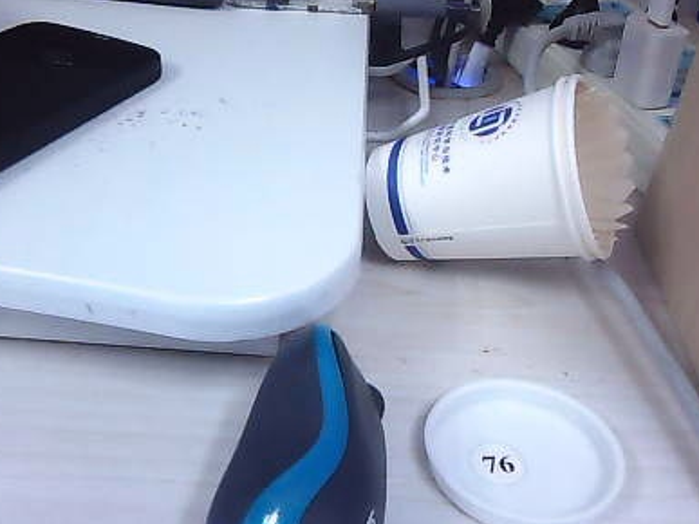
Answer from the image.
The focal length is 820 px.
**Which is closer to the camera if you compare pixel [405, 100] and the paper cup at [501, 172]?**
The paper cup at [501, 172]

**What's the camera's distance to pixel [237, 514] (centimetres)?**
20.6 centimetres

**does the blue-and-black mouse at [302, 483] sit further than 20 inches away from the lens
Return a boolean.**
False

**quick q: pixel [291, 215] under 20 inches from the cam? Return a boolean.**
True

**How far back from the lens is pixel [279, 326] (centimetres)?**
27.4 centimetres

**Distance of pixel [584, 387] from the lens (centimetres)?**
32.9 centimetres

